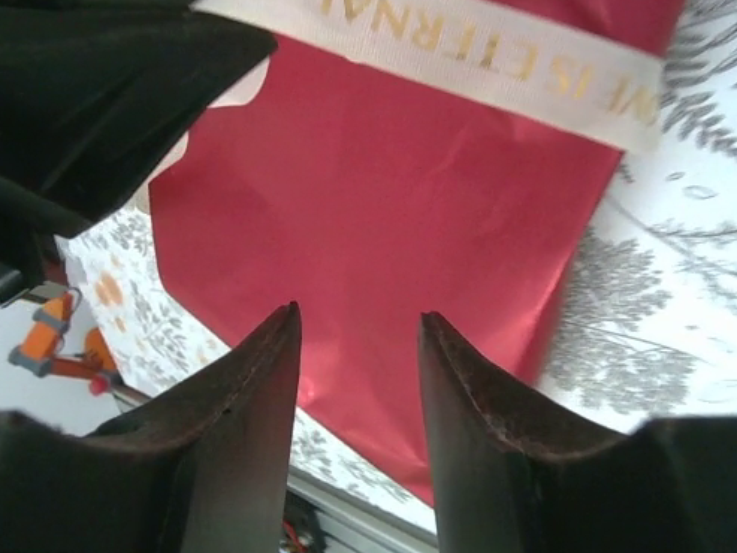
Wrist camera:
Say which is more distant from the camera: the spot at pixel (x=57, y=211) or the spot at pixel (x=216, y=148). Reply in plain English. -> The spot at pixel (x=216, y=148) is further away.
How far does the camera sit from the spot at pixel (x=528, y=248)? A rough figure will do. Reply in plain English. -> 207 mm or so.
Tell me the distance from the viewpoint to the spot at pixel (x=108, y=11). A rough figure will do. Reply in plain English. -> Approximately 146 mm.
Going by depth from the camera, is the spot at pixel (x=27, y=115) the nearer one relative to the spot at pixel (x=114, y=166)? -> Yes
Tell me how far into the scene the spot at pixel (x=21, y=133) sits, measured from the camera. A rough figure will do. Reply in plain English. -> It's about 153 mm away.
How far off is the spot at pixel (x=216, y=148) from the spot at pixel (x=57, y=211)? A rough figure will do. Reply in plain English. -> Best guess: 125 mm.
